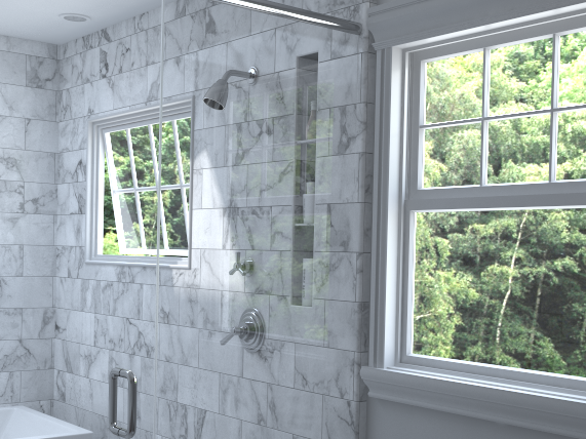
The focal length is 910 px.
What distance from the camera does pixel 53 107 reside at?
23.7 feet

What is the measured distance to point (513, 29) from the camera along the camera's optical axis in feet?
8.43

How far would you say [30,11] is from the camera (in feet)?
22.9

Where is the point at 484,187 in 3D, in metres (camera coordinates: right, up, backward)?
(0.57, 0.10, -2.68)

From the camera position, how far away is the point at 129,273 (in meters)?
6.21

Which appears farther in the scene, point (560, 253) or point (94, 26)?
point (560, 253)

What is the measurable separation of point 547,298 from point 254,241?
913cm

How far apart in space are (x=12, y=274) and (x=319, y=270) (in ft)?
7.07

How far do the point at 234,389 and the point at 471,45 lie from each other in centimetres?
332

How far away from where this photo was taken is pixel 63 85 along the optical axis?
7326 mm

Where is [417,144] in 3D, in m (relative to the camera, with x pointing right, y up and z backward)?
(0.40, 0.24, -2.91)

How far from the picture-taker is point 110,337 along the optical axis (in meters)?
6.06

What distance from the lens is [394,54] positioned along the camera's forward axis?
2893 mm

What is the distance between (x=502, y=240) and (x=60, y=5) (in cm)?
938

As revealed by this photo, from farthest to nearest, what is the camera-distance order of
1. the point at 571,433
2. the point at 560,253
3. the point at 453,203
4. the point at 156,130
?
1. the point at 560,253
2. the point at 156,130
3. the point at 453,203
4. the point at 571,433

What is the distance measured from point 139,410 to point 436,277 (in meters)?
9.77

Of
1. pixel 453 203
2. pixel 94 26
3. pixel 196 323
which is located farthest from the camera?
pixel 94 26

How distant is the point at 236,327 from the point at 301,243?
82cm

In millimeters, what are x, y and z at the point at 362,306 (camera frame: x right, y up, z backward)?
(227, -282, -2941)

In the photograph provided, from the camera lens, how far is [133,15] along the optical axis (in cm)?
725

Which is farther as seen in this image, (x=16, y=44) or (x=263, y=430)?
(x=16, y=44)

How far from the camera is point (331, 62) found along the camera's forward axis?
688cm

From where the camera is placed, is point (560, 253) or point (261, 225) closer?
point (261, 225)
